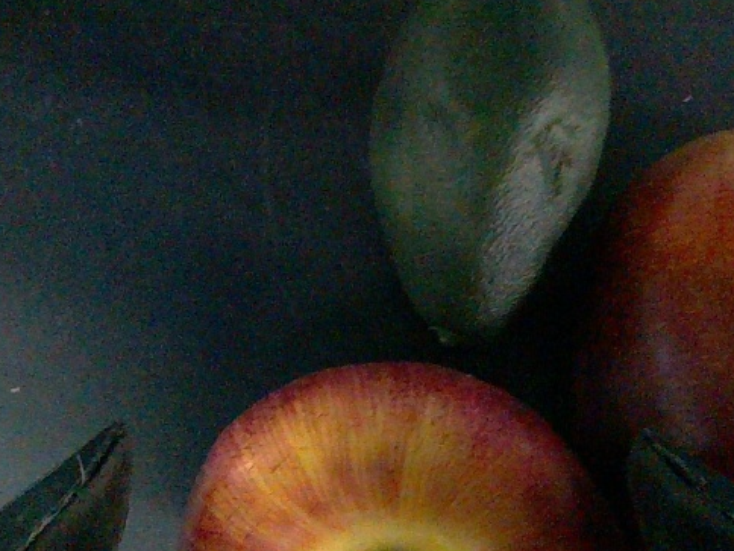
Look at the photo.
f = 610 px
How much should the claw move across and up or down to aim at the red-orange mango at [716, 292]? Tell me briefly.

The offset is 6.7 centimetres to the right and 1.6 centimetres up.

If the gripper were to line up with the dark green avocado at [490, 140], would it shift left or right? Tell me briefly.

Right, I think.

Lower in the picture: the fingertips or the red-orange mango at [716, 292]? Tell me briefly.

In the picture, the fingertips appear lower than the red-orange mango at [716, 292].

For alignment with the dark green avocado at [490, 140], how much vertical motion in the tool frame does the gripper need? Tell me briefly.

Around 3.9 centimetres up, I think.

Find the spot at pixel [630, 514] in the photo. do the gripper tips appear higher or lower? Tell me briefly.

In the photo, the gripper tips appear higher than the spot at pixel [630, 514].

